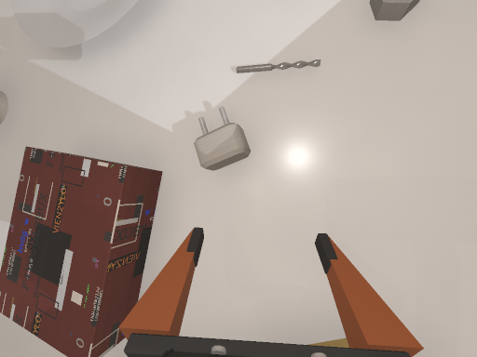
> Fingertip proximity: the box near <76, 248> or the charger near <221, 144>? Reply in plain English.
That's the charger.
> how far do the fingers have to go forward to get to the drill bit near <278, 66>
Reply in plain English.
Roughly 90 mm ahead of the tips.
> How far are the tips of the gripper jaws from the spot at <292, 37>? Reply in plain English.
I estimate 154 mm.
